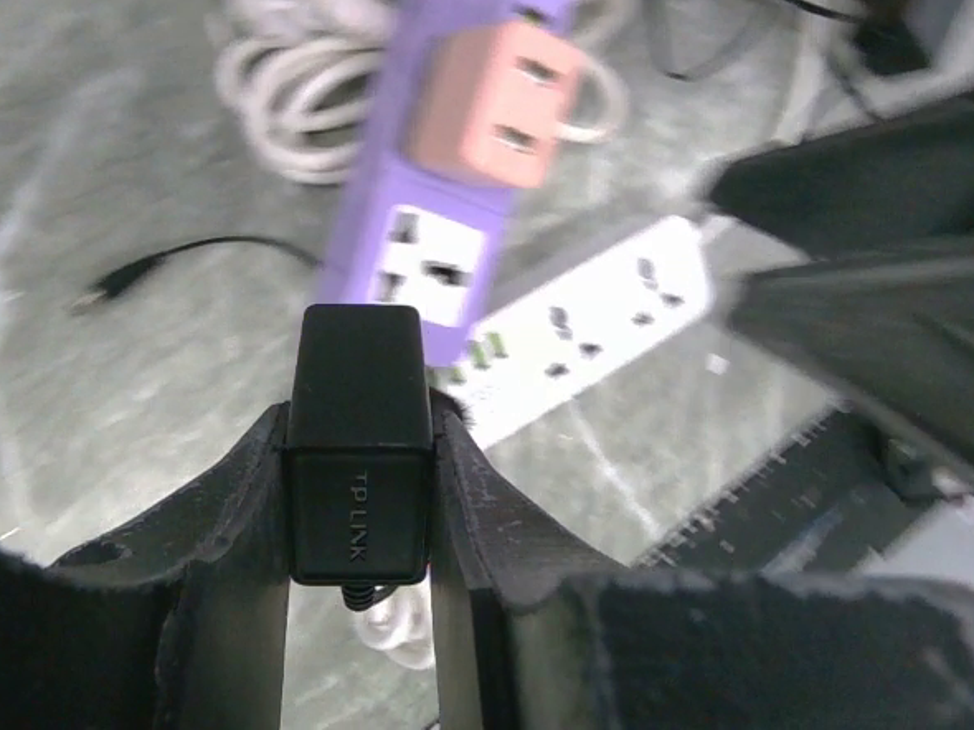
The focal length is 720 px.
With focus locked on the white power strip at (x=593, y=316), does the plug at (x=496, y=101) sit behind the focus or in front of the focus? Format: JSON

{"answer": "in front of the focus"}

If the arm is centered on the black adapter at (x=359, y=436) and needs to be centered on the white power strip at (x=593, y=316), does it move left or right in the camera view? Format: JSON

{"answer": "right"}

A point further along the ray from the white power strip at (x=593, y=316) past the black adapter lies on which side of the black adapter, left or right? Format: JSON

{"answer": "left"}

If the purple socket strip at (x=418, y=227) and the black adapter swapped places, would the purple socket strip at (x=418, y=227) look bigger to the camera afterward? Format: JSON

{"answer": "yes"}

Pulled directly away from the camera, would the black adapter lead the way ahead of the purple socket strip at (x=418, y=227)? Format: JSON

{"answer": "no"}

